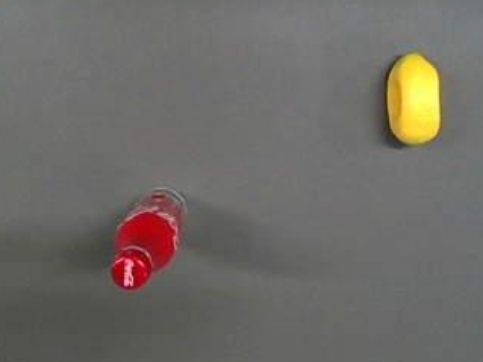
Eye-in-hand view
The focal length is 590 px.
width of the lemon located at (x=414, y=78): 5 cm
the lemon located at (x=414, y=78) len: 9 cm
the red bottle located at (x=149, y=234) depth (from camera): 47 cm
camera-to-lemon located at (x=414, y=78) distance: 54 cm
